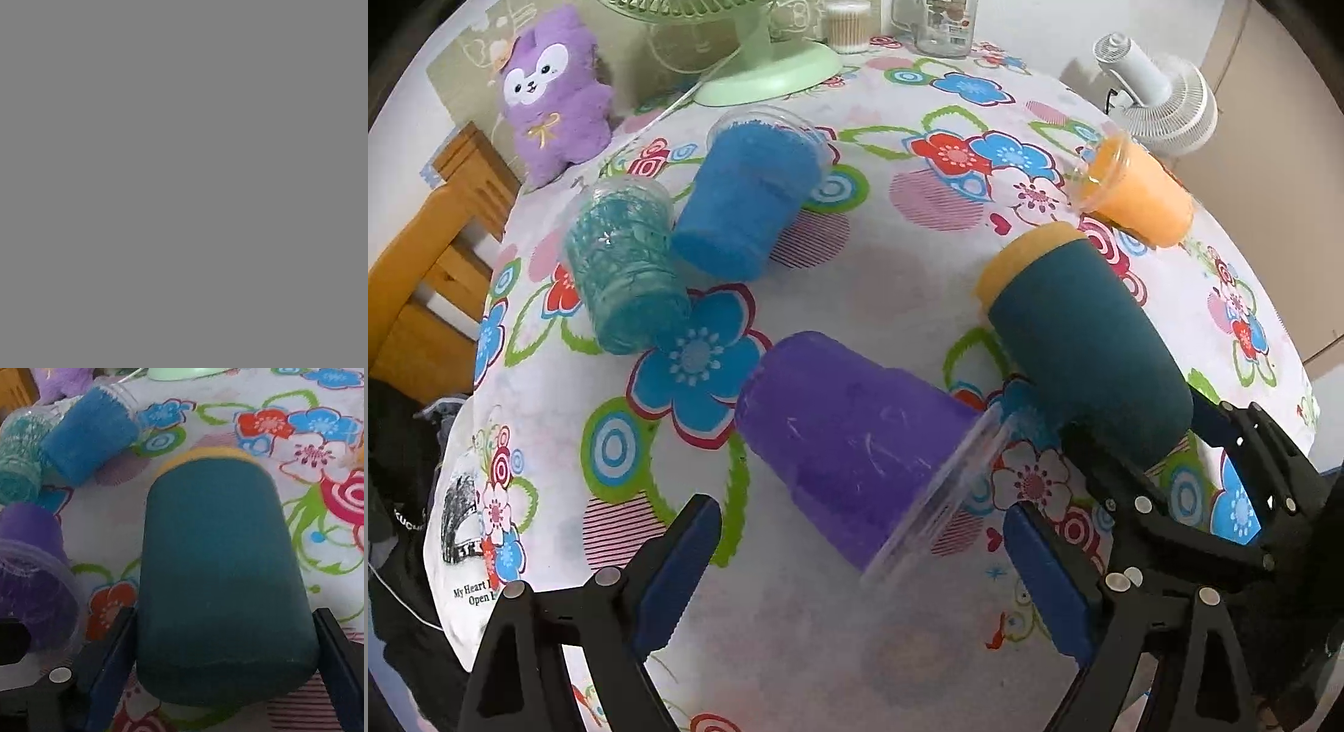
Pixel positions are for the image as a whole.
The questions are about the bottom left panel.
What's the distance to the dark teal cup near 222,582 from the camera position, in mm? around 97 millimetres
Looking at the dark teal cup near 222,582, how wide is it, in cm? around 5.9 centimetres
